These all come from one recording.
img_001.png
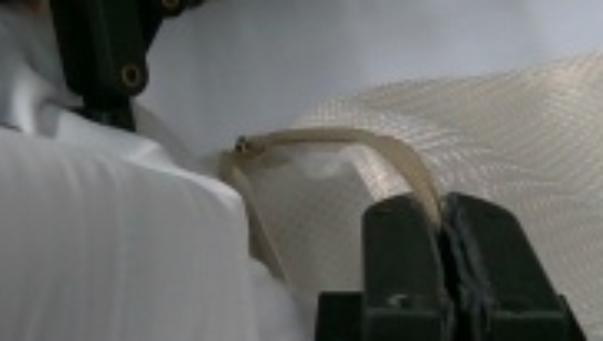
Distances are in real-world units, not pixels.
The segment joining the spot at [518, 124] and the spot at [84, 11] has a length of 16.1 centimetres.
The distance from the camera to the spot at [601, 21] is 28.7 centimetres.
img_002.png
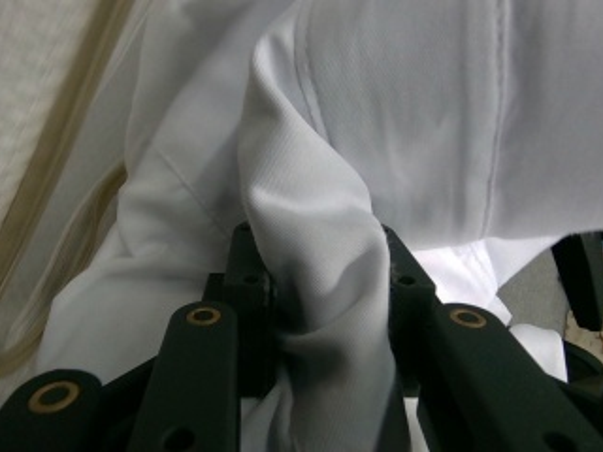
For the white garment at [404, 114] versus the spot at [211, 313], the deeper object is the white garment at [404, 114].
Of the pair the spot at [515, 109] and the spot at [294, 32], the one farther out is the spot at [515, 109].
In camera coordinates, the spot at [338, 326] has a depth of 7.7 centimetres.
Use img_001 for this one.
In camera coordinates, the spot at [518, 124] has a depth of 26.4 centimetres.
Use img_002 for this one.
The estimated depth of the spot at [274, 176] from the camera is 8.3 centimetres.
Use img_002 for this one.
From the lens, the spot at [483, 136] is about 11.5 centimetres away.
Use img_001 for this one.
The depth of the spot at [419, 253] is 8.9 centimetres.
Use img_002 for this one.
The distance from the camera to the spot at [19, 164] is 13.5 centimetres.
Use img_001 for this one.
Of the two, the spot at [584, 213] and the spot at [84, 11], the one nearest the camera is the spot at [84, 11].
